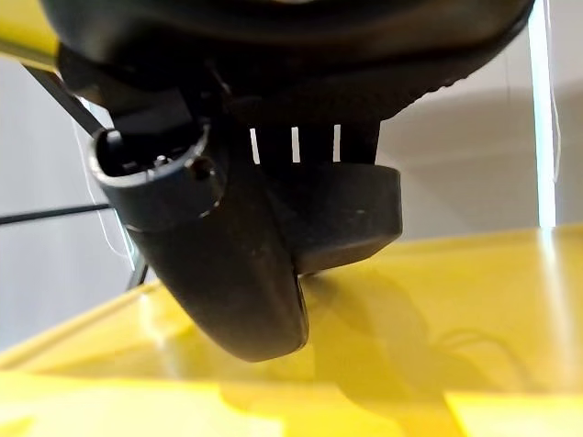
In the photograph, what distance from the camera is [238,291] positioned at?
0.065 meters

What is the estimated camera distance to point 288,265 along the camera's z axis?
0.238 ft

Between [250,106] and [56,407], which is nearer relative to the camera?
[250,106]

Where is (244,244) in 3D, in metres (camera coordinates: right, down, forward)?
(-0.010, 0.006, 0.060)

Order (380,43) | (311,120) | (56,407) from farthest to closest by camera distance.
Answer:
(56,407), (311,120), (380,43)

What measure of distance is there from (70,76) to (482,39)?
73 millimetres

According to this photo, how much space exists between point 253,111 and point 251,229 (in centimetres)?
2.6

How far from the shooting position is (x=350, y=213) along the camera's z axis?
0.083m

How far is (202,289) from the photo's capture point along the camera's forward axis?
2.47 inches

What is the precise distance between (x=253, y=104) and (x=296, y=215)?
0.031 meters

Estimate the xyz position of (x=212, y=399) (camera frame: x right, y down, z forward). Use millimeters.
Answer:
(-44, 101, 151)

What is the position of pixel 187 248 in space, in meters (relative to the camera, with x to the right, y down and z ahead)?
(-0.022, 0.006, 0.057)

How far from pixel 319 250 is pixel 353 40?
5.1 centimetres

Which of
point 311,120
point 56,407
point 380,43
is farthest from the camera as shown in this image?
point 56,407

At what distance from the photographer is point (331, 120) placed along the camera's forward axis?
6.8 cm

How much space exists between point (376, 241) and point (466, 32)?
0.054m

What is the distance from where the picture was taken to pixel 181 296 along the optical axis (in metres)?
0.066

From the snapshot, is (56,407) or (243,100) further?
(56,407)

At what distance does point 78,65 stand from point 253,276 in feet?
0.169

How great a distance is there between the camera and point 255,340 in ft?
0.245

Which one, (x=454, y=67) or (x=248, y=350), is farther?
(x=248, y=350)

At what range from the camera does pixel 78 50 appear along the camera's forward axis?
46 mm

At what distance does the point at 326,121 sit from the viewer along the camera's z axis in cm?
6.7
